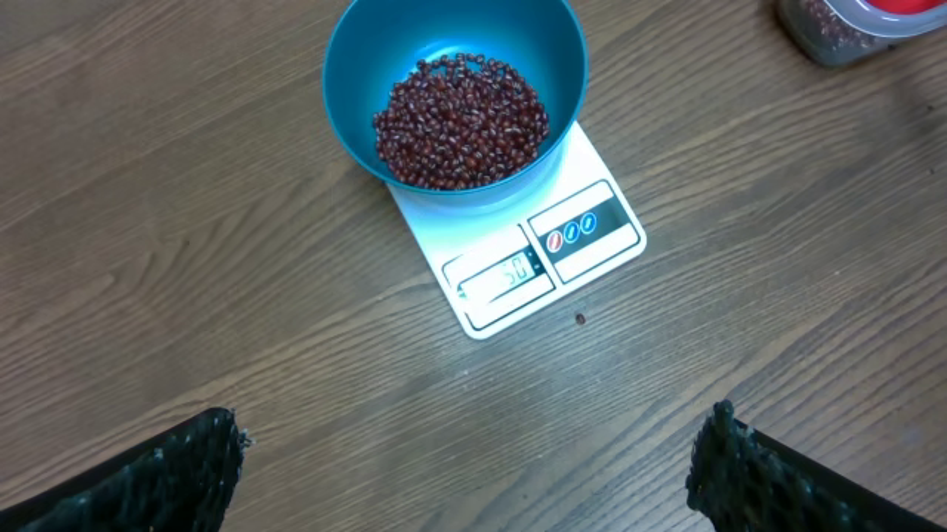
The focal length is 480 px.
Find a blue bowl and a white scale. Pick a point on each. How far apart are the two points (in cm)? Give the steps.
Blue bowl: pixel (392, 31), depth ≈ 34.9 cm
White scale: pixel (521, 246), depth ≈ 35.8 cm
Offset in the image plane ≈ 18.2 cm
Depth offset = 35.8 - 34.9 = 0.9 cm
Distance = √(offset in the image plane² + depth offset²) = √(18.2² + 0.9²) = 18.2 cm
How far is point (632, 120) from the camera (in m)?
0.39
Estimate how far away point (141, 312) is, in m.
0.39
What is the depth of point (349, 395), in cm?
36.6
